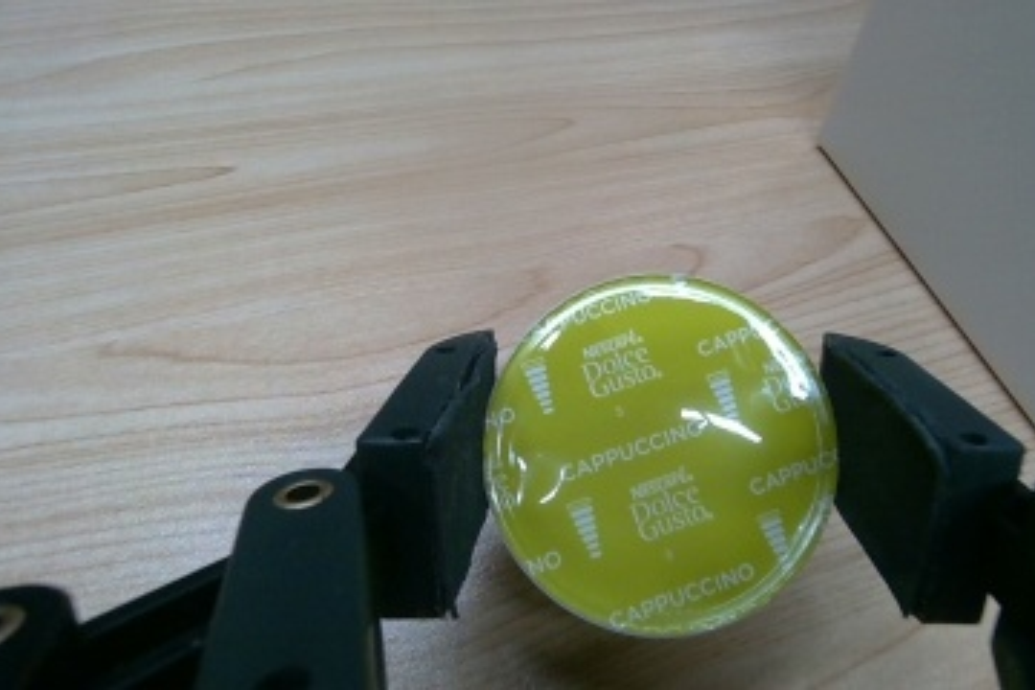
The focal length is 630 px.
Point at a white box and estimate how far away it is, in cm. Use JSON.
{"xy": [1013, 139], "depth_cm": 13.1}
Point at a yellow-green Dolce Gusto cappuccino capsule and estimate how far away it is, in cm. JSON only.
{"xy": [659, 435], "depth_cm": 8.2}
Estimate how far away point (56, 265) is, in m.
0.147
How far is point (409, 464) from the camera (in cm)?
6.9
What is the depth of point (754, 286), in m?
0.160
